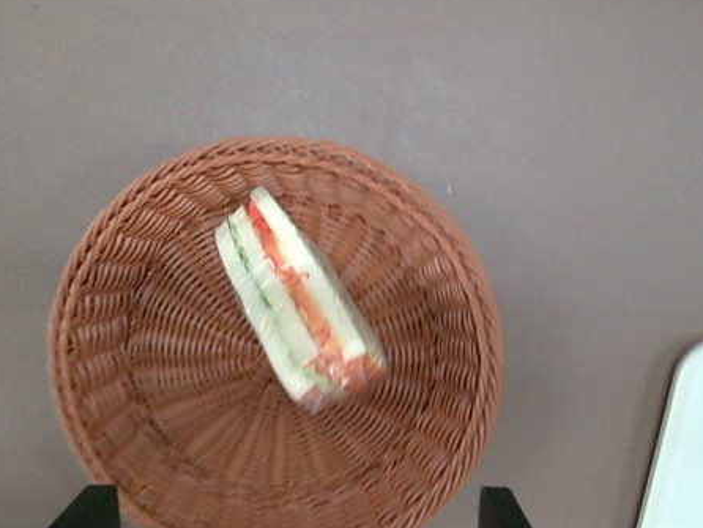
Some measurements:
the surface at (180, 396) range from camera = 0.43 metres
the sandwich near (298, 316)–the surface at (681, 317) distance = 0.30 metres
the sandwich near (298, 316) camera distance = 0.33 metres
the surface at (104, 440) distance from the surface at (180, 396) = 0.06 metres
the surface at (591, 479) to the surface at (90, 178) dist = 0.43 metres
the surface at (591, 479) or the surface at (484, 429) farther away = the surface at (591, 479)
